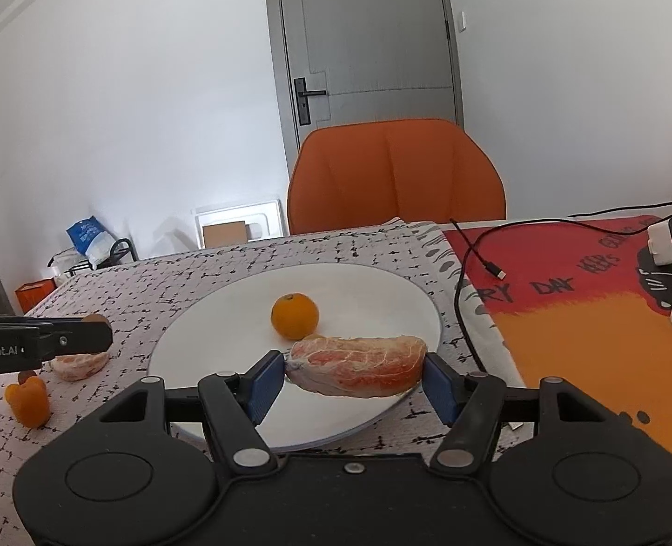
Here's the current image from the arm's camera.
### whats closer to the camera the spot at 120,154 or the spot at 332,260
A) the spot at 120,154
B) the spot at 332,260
B

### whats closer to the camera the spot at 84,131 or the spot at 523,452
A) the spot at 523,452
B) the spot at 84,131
A

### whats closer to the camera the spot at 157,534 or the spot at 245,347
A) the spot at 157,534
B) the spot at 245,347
A

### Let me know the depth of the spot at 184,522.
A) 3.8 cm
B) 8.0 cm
A

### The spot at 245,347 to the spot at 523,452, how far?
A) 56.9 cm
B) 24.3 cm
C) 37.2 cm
B

